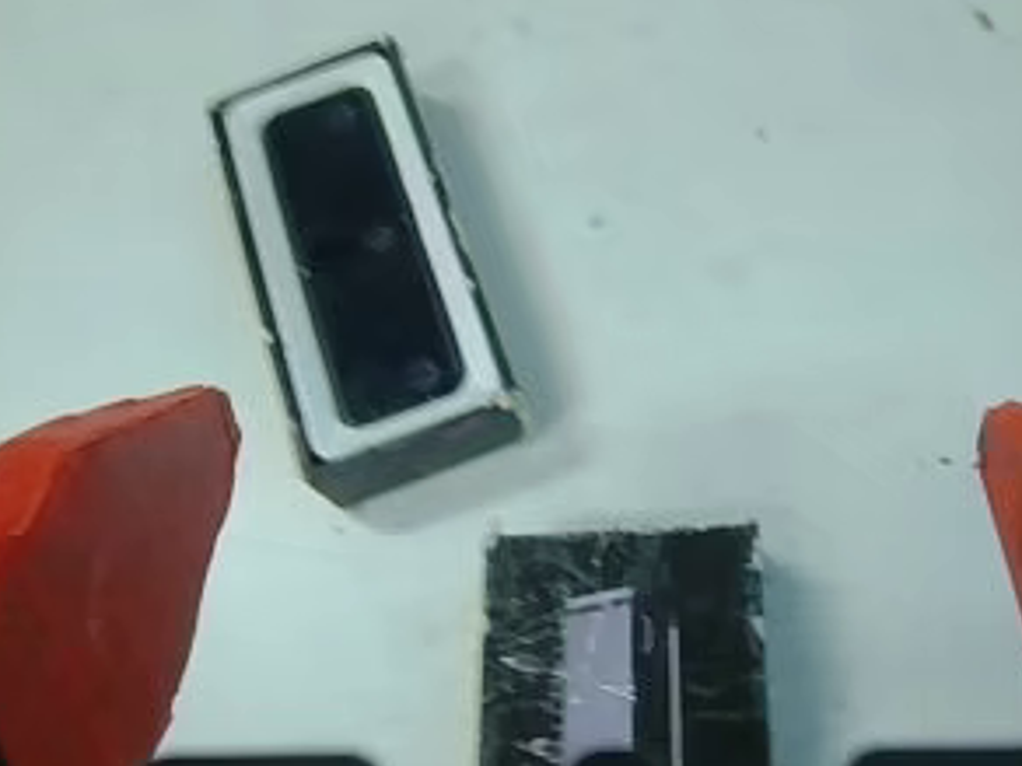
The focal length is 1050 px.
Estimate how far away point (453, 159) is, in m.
0.283
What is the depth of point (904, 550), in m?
0.234
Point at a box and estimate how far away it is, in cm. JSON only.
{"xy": [477, 386], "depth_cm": 23.5}
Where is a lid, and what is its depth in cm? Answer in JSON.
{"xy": [628, 673], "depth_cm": 21.5}
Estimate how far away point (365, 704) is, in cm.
24.2
